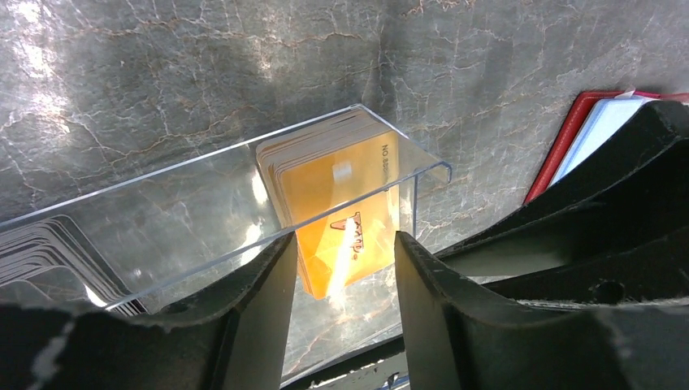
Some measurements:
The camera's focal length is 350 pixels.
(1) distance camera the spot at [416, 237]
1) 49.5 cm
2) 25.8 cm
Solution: 2
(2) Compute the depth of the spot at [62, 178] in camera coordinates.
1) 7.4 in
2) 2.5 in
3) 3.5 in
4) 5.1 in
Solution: 4
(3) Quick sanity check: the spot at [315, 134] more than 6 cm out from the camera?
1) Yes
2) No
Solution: 1
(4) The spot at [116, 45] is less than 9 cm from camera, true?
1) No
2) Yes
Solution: 1
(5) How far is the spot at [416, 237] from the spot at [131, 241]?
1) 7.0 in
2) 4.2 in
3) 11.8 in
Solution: 1
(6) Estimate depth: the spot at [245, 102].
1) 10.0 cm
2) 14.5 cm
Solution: 2
